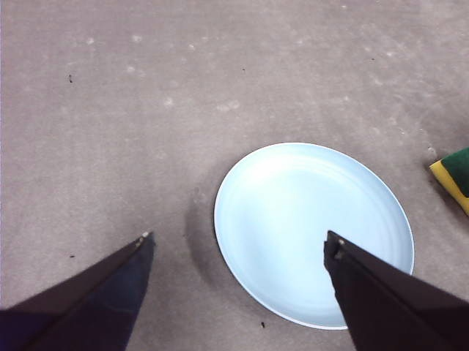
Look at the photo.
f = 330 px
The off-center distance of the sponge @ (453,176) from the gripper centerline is 10.1 in to the right.
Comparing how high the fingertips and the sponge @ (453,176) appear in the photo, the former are lower.
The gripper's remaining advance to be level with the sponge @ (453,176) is 10.3 in.
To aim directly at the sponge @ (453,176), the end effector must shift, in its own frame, down.
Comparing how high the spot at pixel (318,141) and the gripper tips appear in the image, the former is higher.
